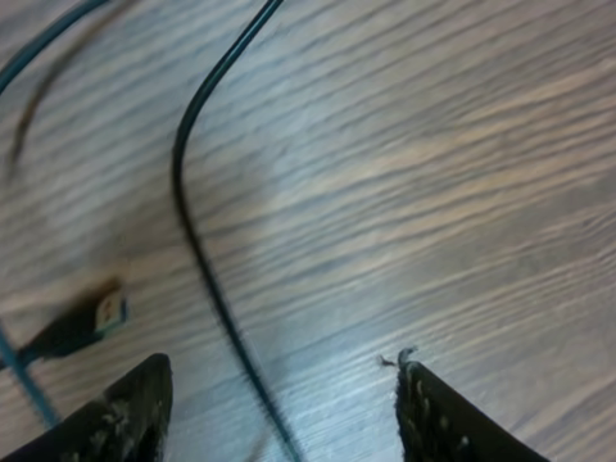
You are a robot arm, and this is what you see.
From the camera, how far is the spot at pixel 570,136?
8.3 inches
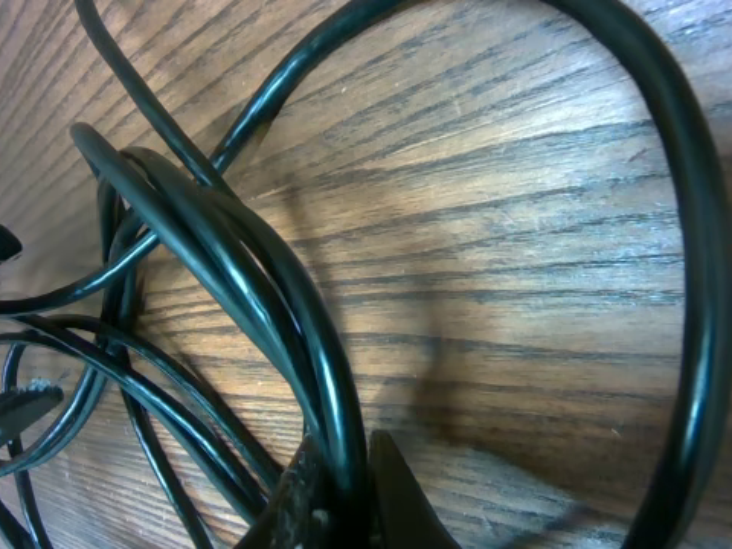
From the camera, how far is the spot at pixel 2,104?
7.9 inches
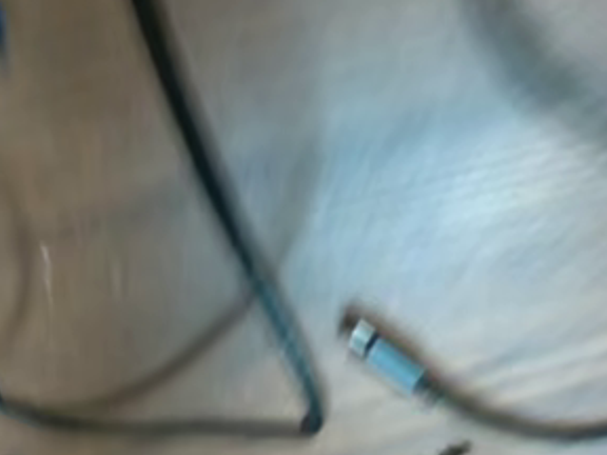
From the camera, how far is the spot at pixel 325,234?
6.8 inches
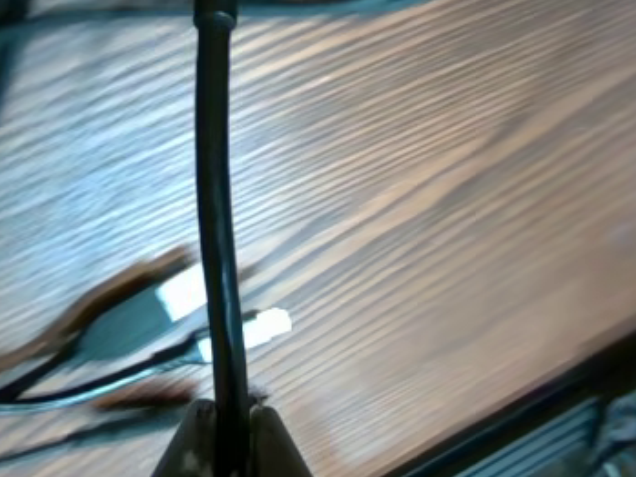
From the camera, how far is the spot at pixel 119,397?
7.7 inches
